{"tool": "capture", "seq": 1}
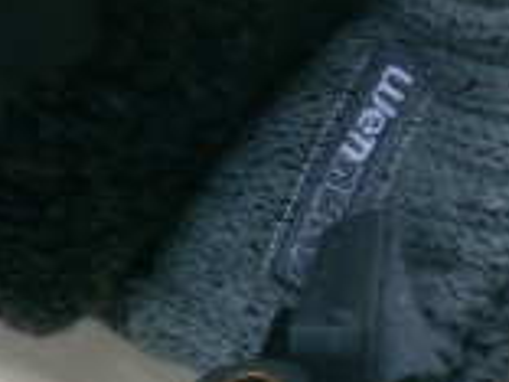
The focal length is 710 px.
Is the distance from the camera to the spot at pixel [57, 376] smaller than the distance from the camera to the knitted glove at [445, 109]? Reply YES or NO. NO
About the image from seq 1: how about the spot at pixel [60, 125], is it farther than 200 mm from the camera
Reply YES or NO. NO
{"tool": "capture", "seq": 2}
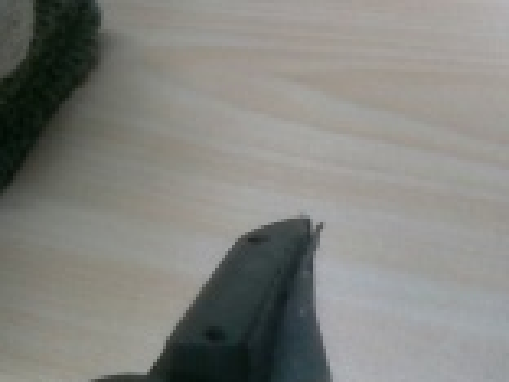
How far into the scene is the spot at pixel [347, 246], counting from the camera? roughly 164 mm
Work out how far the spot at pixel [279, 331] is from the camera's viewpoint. roughly 80 mm
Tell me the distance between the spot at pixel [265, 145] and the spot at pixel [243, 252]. roughly 98 mm
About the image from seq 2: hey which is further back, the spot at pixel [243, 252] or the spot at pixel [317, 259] the spot at pixel [317, 259]
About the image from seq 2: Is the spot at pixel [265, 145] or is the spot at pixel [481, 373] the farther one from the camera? the spot at pixel [265, 145]
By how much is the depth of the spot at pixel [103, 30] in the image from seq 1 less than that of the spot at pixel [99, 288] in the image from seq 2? 93 mm
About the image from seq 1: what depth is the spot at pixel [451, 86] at roughly 90 mm
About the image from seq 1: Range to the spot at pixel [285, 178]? roughly 99 mm
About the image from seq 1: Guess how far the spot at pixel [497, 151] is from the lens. roughly 85 mm
